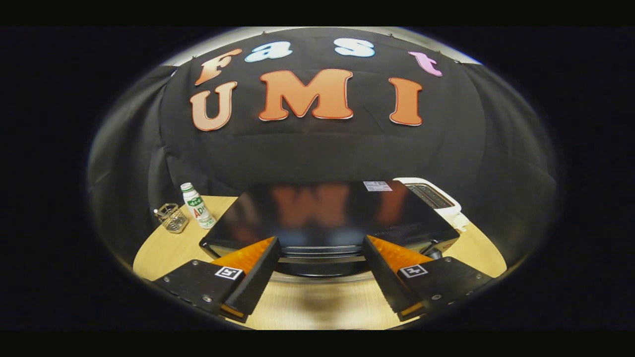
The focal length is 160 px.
Between the green cap seen at [186, 187] and the spot at [311, 185], the lens is nearest to the spot at [311, 185].
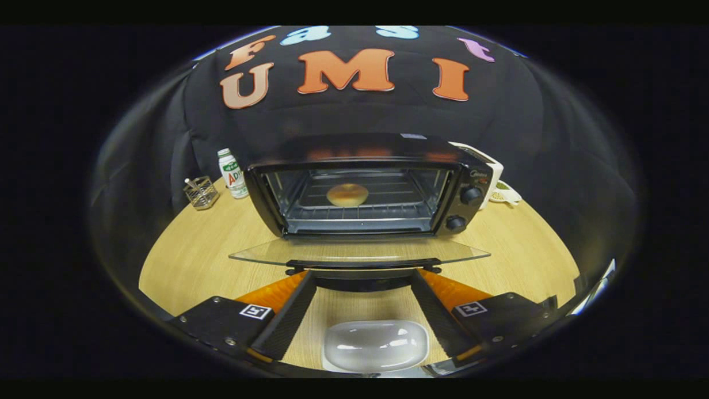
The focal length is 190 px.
Between the spot at [308, 147] and the green label seen at [233, 173], the lens is nearest to the spot at [308, 147].
